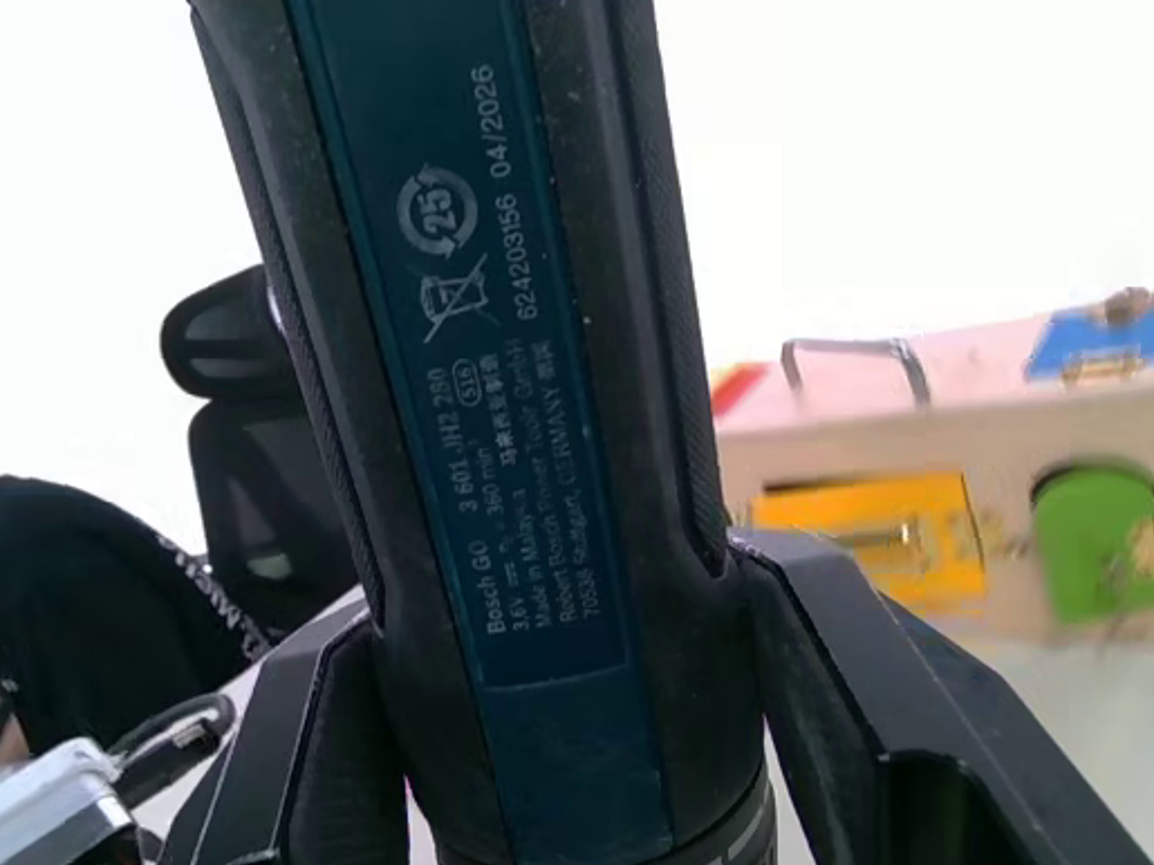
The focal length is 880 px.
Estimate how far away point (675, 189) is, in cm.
6.7
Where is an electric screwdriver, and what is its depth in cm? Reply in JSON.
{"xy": [458, 166], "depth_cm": 6.1}
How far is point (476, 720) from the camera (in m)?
0.08
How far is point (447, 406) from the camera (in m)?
0.07
